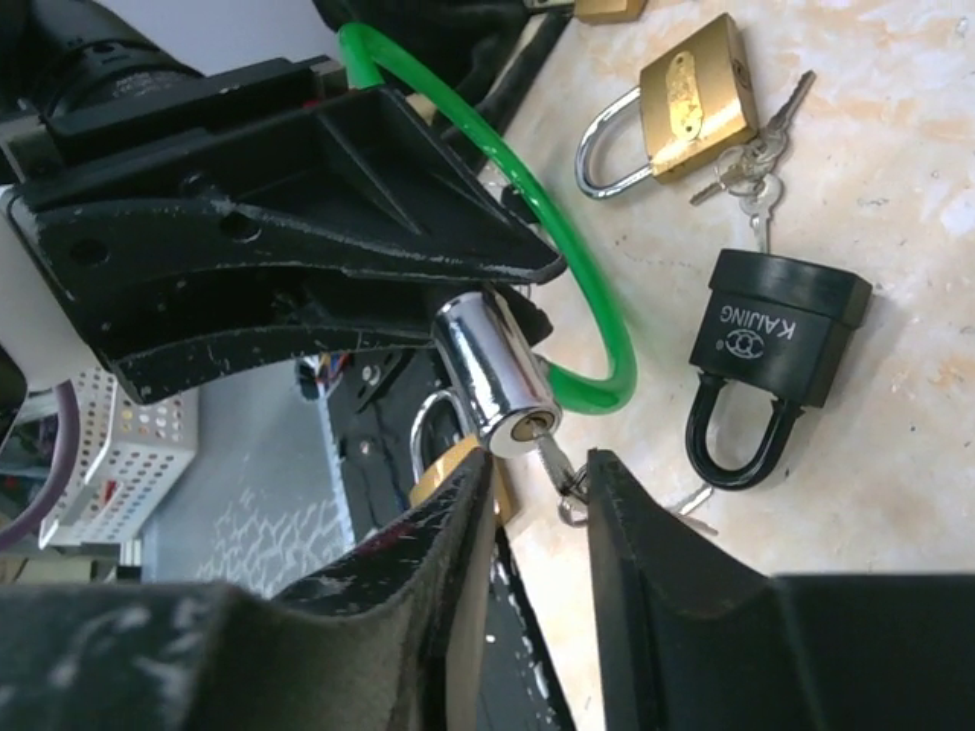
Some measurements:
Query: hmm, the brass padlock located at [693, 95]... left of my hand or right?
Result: right
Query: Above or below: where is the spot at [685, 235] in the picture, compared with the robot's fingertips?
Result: above
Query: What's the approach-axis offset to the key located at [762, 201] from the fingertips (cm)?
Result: 15.3 centimetres
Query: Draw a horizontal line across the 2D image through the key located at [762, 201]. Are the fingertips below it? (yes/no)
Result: yes
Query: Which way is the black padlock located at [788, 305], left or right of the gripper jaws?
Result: right
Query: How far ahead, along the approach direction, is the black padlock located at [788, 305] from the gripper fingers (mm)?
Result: 85 millimetres
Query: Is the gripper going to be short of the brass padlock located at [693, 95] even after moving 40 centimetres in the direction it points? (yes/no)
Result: no
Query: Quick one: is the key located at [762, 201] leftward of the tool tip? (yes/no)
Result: no
